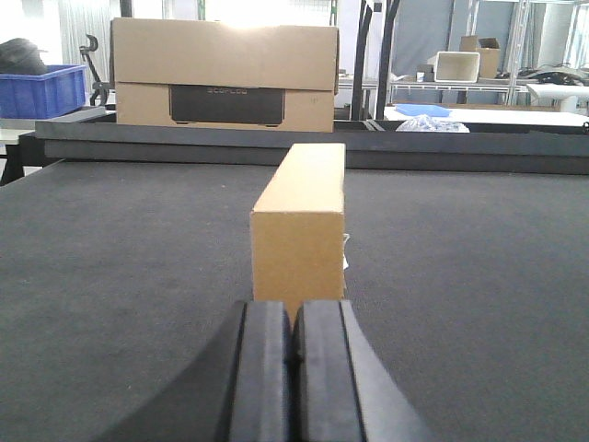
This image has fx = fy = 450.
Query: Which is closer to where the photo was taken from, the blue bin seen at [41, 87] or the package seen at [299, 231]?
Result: package
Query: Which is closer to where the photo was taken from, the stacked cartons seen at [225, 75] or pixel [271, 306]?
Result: pixel [271, 306]
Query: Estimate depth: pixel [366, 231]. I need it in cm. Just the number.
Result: 64.9
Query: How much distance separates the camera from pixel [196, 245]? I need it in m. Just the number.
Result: 0.585
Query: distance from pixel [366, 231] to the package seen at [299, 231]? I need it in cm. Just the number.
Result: 40.2
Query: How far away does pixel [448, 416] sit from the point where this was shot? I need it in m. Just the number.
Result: 0.325
